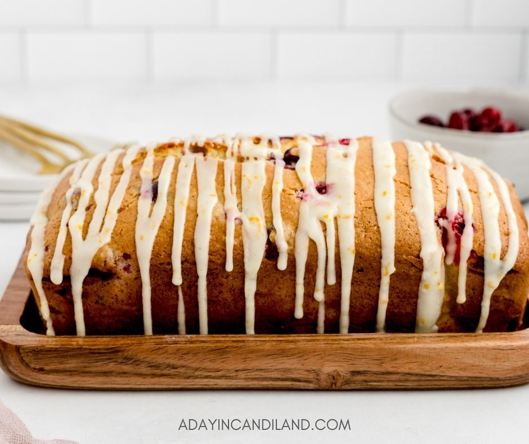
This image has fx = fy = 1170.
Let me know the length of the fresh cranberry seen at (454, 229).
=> 22 millimetres
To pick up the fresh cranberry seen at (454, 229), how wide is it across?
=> 13 millimetres
